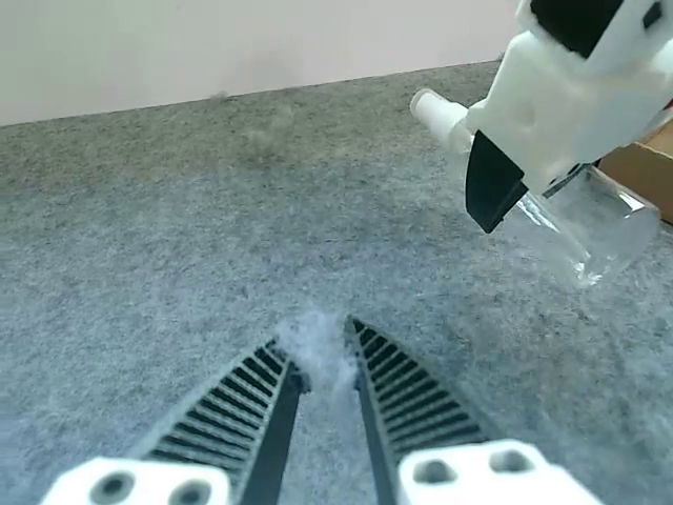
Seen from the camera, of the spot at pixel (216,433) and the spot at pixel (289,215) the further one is the spot at pixel (289,215).
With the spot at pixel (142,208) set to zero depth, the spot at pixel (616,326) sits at -9.5 cm.
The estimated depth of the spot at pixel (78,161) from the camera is 37.5 cm.
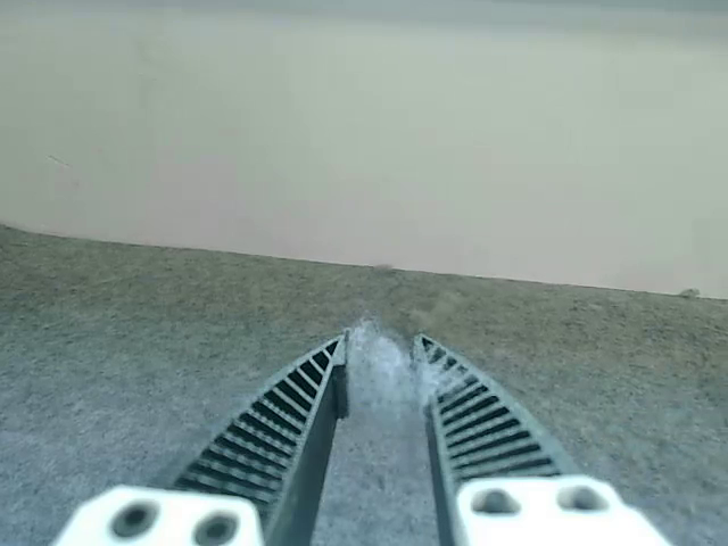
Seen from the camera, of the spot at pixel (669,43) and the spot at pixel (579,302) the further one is the spot at pixel (579,302).
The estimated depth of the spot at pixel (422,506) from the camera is 26.1 cm.
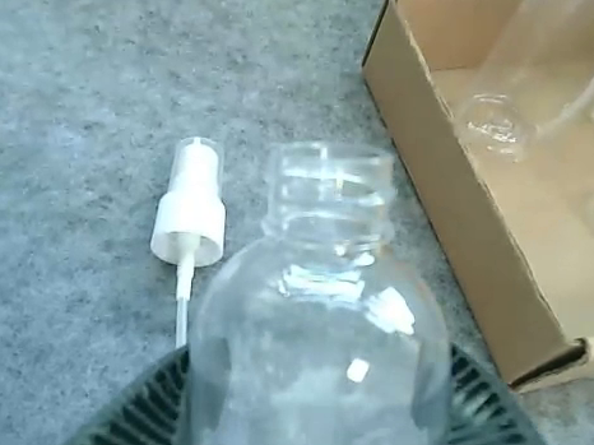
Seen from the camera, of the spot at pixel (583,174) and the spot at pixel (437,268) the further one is the spot at pixel (583,174).
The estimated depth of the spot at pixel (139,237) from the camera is 19.2 cm.
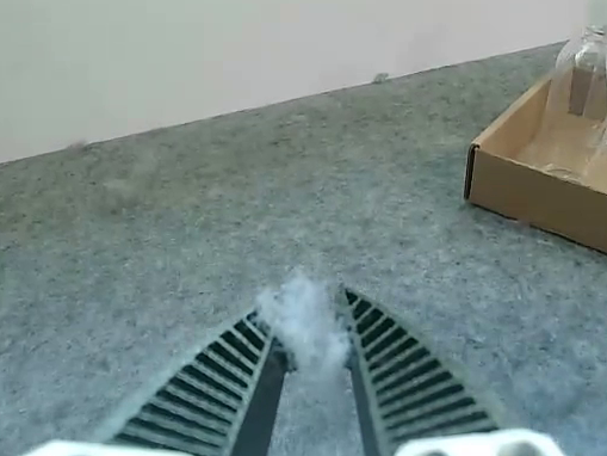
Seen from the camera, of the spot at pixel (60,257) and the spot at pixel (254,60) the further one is the spot at pixel (254,60).
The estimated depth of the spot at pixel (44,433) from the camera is 23.9 cm.
